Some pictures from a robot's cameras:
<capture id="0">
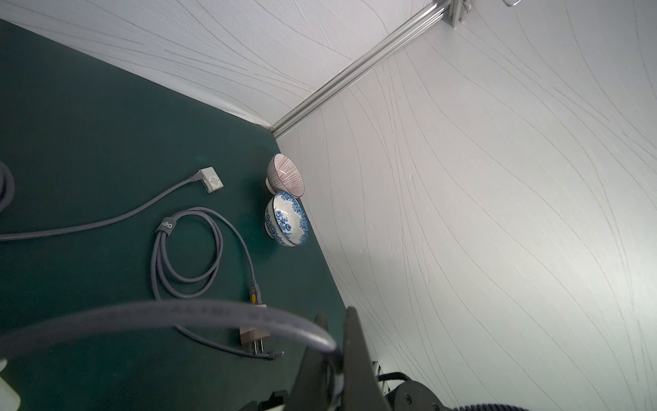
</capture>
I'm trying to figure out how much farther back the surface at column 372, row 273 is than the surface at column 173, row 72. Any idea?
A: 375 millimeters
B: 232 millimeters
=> B
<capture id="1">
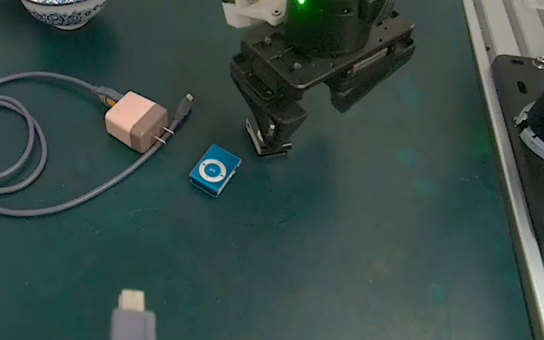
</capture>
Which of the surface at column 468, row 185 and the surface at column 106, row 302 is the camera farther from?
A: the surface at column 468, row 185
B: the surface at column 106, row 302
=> A
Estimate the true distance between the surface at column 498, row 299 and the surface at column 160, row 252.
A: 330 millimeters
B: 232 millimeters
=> B
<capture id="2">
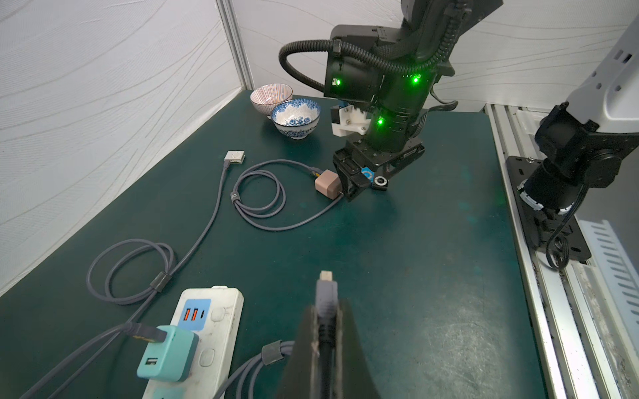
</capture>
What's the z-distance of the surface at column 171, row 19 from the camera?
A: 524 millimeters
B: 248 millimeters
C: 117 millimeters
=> A
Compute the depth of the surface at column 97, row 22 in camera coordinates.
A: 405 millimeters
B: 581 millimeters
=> A
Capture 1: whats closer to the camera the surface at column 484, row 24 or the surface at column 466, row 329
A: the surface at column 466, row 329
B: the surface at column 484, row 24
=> A
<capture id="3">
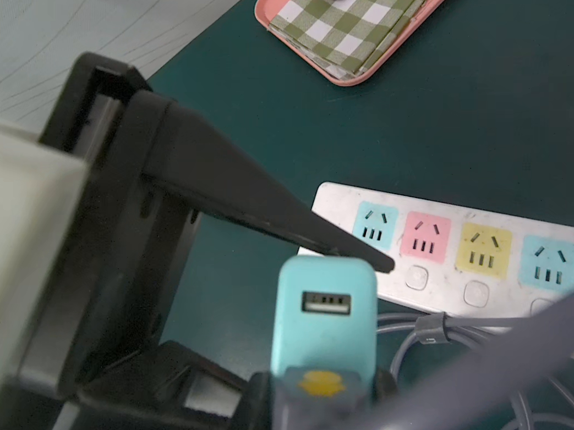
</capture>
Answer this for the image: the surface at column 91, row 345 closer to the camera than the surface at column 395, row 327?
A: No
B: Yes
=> B
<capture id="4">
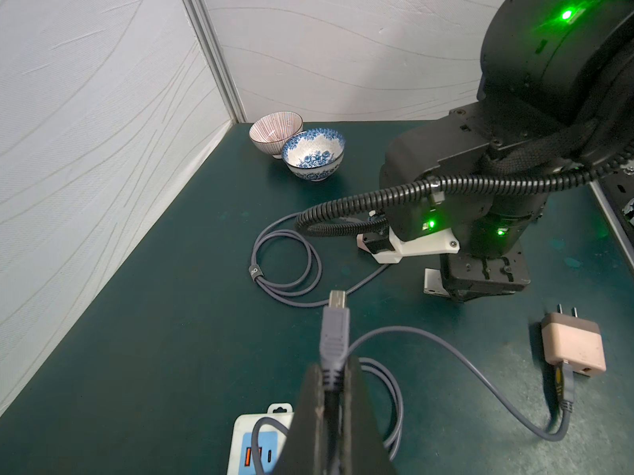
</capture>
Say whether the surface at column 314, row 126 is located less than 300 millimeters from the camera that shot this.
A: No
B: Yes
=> A
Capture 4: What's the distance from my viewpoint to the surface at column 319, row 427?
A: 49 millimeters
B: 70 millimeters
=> B
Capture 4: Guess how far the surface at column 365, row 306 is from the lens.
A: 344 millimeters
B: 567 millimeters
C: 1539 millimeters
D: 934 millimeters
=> A
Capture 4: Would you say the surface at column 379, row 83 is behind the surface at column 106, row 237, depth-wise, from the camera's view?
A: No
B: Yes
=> B
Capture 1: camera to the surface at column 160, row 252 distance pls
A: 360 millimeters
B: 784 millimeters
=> A
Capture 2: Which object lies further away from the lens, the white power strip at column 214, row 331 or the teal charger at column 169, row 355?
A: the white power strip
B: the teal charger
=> A
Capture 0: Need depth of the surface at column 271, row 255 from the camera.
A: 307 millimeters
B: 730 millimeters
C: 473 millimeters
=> C
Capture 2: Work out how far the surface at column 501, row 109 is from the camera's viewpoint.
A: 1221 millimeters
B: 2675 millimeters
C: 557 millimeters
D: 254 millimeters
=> C
